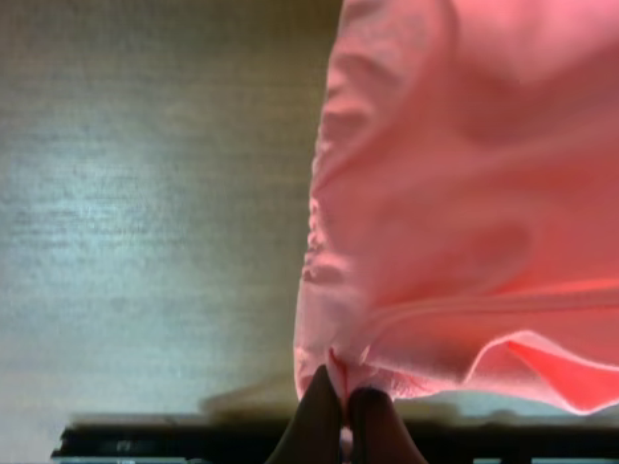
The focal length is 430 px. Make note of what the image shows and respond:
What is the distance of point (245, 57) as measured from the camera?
0.153 meters

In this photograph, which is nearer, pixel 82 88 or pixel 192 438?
pixel 82 88

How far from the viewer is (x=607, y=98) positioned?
14.5 centimetres

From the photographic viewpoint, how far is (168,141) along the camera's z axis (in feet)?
0.579

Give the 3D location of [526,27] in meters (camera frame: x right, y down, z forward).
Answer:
(0.072, -0.068, 0.135)

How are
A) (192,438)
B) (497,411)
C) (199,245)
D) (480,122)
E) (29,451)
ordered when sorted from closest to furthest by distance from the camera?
(480,122) → (199,245) → (497,411) → (192,438) → (29,451)

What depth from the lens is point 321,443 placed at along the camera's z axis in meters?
0.062

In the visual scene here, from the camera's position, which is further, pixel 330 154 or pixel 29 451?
pixel 29 451

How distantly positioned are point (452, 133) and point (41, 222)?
0.604 ft

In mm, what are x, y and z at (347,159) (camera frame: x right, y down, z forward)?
(14, -27, 159)

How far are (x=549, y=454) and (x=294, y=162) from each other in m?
0.286

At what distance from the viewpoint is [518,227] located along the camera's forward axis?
0.158 meters

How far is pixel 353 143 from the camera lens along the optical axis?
6.19 inches

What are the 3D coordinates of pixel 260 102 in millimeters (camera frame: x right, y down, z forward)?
(-18, -48, 163)

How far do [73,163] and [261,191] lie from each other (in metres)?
0.077

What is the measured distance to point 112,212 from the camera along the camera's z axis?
0.201 m

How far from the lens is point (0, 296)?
0.241 metres

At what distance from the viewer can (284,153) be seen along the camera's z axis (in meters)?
0.176

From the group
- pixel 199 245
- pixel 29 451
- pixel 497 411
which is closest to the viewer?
pixel 199 245

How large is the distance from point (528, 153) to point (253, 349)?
0.182 metres

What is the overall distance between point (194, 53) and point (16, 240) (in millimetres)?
133

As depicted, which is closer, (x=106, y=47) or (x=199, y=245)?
(x=106, y=47)

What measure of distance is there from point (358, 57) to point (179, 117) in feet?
0.236
